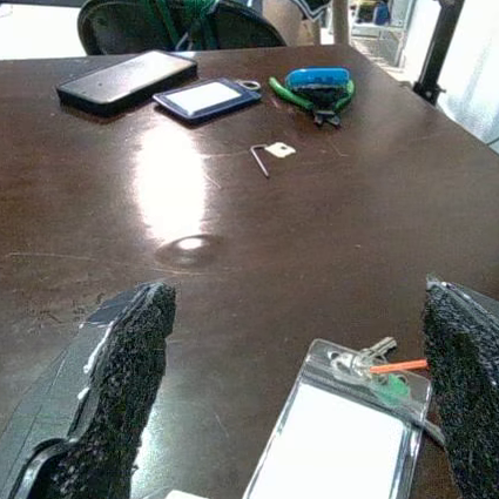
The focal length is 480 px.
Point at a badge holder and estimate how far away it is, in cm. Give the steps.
Pixel: (328, 444)
Edge pixels: (278, 417), (414, 475)
Size in pixels = √((414 − 278)² + (475 − 417)²) = 148 px
True size ≈ 6.6 cm
Distance = focal length × true size / size in pixels = 480 × 6.6 / 148 = 21.4 cm
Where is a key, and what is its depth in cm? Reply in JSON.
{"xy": [363, 353], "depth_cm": 26.8}
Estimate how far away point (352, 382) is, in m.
0.252
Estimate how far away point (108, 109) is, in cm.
50.3
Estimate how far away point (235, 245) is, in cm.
34.3
